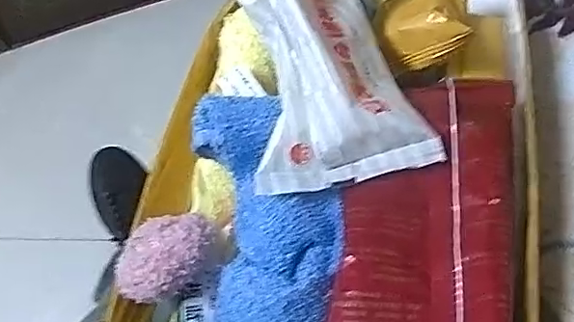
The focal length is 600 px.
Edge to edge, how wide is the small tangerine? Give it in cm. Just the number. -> No small tangerine visible.
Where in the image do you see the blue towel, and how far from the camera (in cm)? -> (265, 281), 22.5 cm
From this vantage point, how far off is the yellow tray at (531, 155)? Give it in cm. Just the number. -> 23.0
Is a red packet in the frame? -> Yes.
